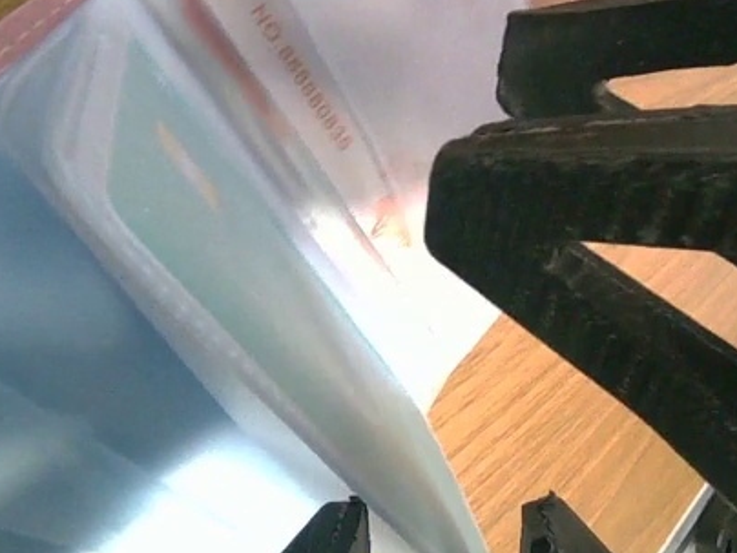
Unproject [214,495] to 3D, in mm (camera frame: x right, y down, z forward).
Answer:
(-25, 36, 121)

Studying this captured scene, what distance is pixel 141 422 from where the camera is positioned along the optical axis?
11.0 centimetres

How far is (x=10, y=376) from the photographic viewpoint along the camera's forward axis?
0.319 ft

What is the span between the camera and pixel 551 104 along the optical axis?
103mm

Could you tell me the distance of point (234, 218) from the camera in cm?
11.6

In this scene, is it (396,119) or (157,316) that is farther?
(396,119)

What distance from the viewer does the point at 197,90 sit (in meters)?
0.109

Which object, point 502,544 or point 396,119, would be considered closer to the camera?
point 396,119

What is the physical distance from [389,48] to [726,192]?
3.00 inches

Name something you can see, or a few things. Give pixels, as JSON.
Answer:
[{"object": "clear sleeve", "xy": [405, 479]}]

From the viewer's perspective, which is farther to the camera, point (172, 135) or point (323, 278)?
point (323, 278)

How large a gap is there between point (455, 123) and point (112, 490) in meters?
0.087

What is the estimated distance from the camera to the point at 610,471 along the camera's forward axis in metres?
0.224

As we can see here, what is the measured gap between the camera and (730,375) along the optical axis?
0.257 ft

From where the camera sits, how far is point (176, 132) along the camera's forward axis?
10.8 cm

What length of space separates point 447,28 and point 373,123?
0.075 feet

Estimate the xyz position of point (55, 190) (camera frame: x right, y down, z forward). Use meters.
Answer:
(-0.041, -0.011, 0.098)
